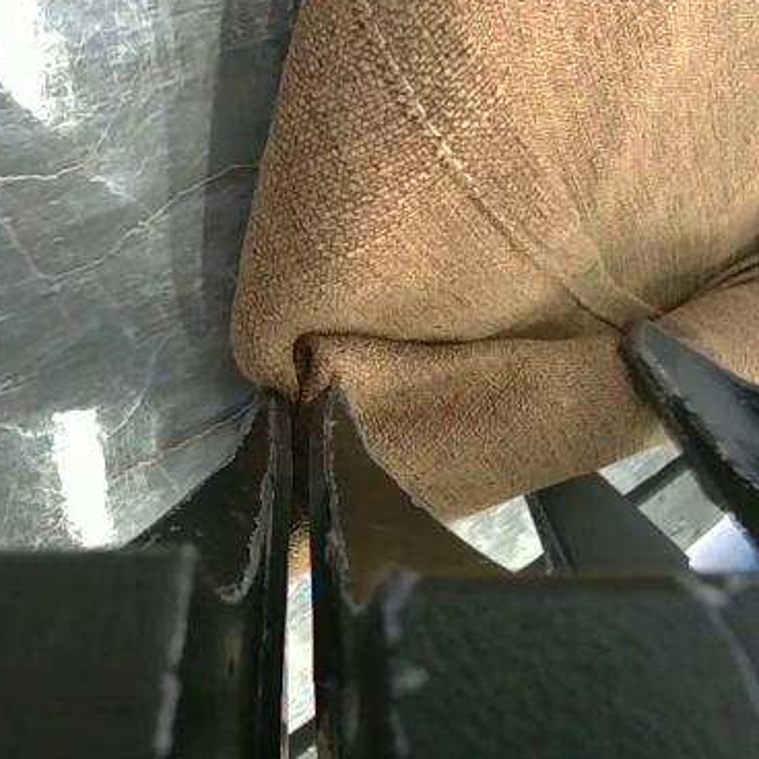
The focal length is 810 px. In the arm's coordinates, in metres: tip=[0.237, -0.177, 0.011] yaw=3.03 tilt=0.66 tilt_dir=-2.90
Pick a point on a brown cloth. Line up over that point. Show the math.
Brown cloth: pixel (582, 100)
Spot straight below the gripper: (280, 386)
Error right in the picture ≈ 0.072 m
Error up in the picture ≈ 0.040 m
Picture right, in the arm's axes = (cos(yaw), sin(yaw)) = (cos(3.03), sin(3.03)) = (-0.994, 0.111)
Picture up, in the arm's axes = (-sin(yaw), cos(yaw)) = (-0.111, -0.994)
Move = error right × picture right + error up × picture up = 0.072 × (-0.994, 0.111) + 0.040 × (-0.111, -0.994) = (-0.076, -0.032) m
Target = tip + move = (0.237, -0.177) + (-0.076, -0.032) = (0.161, -0.209) m
Length of the move = √((-0.076)² + (-0.032)²) = 0.082 m
Already lined up (within 0.02 m)? 0.082 ≥ 0.02, so no
